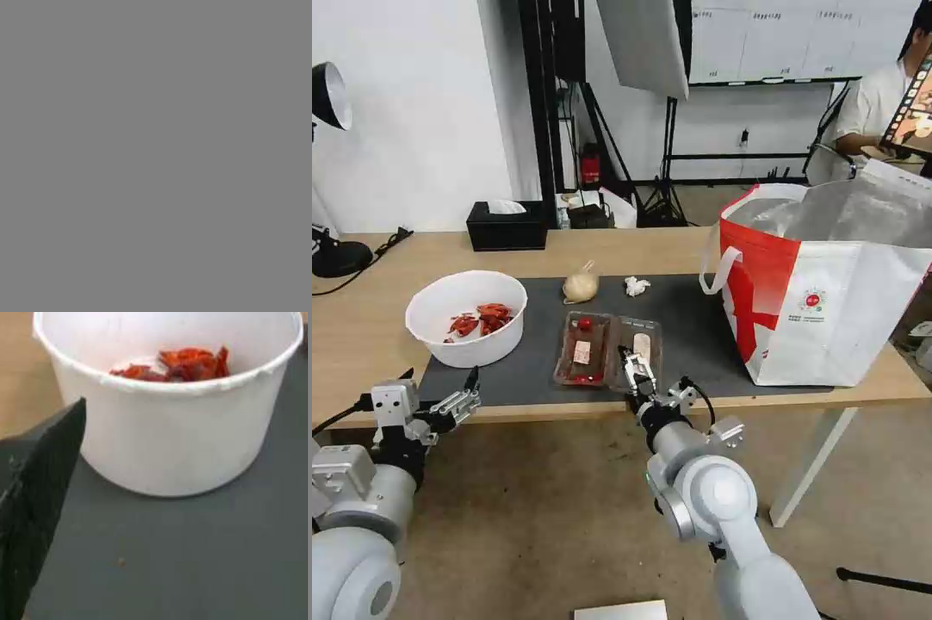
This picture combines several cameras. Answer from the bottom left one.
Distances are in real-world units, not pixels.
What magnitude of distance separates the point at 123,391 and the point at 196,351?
7.75 inches

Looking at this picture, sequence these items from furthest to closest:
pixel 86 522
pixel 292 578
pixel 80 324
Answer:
1. pixel 80 324
2. pixel 86 522
3. pixel 292 578

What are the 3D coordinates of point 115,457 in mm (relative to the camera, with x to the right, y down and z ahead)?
(-28, -5, 279)

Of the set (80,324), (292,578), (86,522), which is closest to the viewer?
(292,578)

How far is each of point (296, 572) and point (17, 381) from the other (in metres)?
0.317

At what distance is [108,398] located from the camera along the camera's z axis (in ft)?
0.793

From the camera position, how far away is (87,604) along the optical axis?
242 mm

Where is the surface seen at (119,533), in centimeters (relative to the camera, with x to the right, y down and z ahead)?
(-2.4, 3.6, 27.6)

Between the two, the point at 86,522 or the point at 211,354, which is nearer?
the point at 86,522

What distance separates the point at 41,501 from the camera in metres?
0.099

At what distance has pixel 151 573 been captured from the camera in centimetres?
25.5

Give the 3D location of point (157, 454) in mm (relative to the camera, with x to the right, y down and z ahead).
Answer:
(3, -6, 265)

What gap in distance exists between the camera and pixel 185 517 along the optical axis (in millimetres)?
284

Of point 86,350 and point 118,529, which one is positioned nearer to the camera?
point 118,529

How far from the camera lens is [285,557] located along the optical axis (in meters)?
0.258

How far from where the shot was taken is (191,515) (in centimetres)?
28.5

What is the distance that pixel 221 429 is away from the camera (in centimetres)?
25.6

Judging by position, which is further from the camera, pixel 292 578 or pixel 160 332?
pixel 160 332

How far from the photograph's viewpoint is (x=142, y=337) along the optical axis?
411mm

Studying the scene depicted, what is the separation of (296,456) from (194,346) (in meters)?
0.153

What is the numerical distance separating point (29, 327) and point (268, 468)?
34.9 centimetres

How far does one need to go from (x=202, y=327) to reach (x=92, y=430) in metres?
0.186
